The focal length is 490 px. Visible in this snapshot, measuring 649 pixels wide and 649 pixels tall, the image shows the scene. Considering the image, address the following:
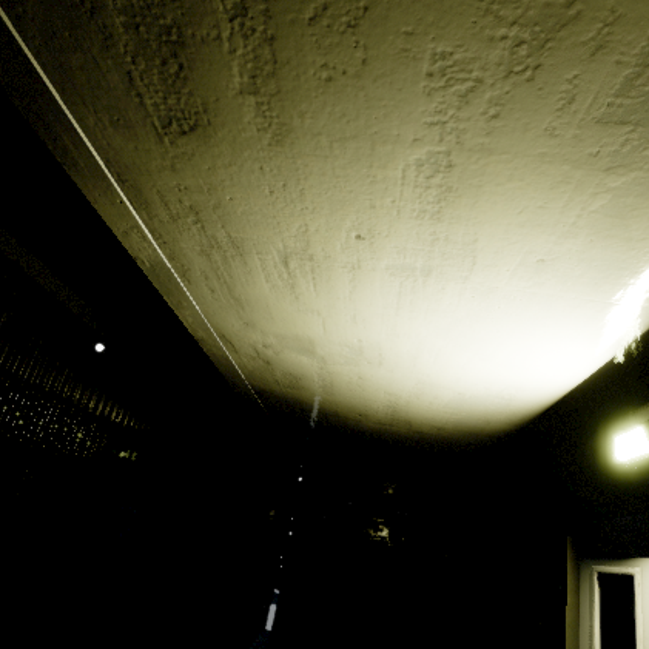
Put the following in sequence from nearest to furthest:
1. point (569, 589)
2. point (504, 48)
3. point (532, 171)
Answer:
point (504, 48), point (532, 171), point (569, 589)

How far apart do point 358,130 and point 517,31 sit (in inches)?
28.6

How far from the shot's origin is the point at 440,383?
483cm

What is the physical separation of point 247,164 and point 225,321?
2126mm

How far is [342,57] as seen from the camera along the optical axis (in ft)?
6.41

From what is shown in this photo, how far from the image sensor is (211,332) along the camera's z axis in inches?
188

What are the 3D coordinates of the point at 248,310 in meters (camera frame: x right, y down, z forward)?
(-0.63, -0.10, 4.18)

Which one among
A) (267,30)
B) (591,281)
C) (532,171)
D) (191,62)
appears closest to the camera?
(267,30)

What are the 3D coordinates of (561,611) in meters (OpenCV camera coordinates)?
(2.30, 2.78, 4.53)

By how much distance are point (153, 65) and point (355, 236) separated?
1.32 metres

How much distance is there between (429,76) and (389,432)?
18.7 ft

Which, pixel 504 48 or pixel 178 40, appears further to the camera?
pixel 178 40

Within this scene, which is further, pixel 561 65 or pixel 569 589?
pixel 569 589

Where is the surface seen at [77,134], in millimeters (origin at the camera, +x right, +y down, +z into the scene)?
(-1259, -958, 2635)

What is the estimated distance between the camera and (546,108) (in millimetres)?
1961

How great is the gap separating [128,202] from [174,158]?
2.06ft

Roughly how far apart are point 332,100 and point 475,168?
711 mm

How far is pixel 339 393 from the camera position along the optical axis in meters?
5.81

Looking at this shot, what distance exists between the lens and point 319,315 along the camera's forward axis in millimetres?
3995

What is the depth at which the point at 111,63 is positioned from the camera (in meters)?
2.20

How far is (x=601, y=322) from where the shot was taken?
128 inches

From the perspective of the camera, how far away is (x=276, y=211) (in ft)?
9.48

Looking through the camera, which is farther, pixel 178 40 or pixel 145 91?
pixel 145 91
